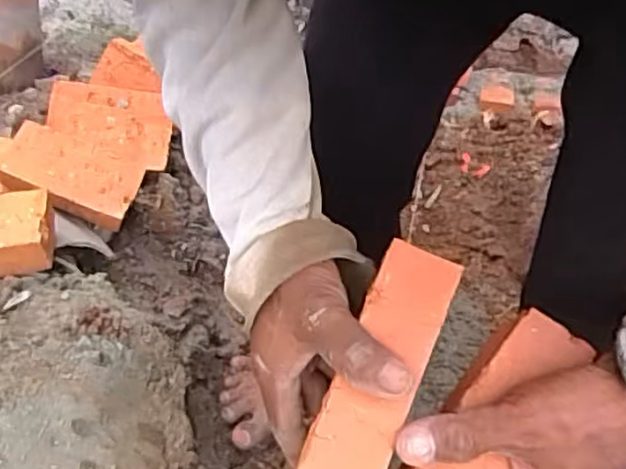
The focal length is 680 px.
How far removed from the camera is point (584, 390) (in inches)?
13.81

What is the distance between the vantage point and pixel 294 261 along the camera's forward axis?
0.374 metres

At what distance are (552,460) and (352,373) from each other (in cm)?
10.4

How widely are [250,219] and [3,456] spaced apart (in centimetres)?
19.1

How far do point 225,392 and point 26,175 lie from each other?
0.357m

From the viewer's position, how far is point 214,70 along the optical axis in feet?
1.256

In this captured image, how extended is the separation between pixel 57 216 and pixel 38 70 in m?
0.560

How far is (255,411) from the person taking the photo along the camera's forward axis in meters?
0.851

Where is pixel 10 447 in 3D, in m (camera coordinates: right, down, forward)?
(-0.172, 0.121, 0.375)

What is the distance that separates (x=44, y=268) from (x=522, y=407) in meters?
0.464

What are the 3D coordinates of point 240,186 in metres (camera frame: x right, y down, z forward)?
(-0.043, -0.028, 0.392)

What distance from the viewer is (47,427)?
0.401 metres

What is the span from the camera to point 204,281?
893 mm

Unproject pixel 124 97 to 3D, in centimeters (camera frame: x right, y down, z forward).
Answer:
(-26.2, -19.0, 90.8)

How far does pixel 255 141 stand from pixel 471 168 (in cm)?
112.1

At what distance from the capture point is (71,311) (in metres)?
0.540

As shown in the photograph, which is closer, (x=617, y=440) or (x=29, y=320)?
(x=617, y=440)

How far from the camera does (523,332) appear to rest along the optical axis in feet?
1.305

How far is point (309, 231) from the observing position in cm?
38.7
